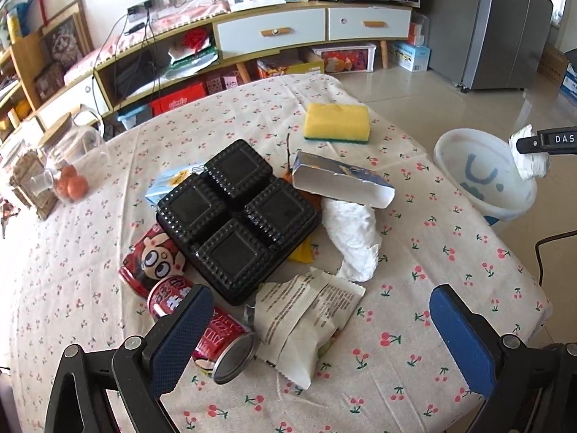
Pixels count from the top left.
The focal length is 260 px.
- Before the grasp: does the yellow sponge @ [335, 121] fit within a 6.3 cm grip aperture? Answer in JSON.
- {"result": false}
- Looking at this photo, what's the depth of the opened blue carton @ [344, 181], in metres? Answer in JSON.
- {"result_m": 0.221}
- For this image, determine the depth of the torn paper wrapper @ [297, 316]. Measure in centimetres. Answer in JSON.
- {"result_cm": 18.3}
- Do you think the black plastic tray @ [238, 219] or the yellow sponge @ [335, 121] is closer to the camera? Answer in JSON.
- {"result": "black plastic tray"}
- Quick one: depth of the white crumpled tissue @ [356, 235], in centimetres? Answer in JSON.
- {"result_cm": 21.7}
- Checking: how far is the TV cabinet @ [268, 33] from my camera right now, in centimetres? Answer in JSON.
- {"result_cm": 86.1}
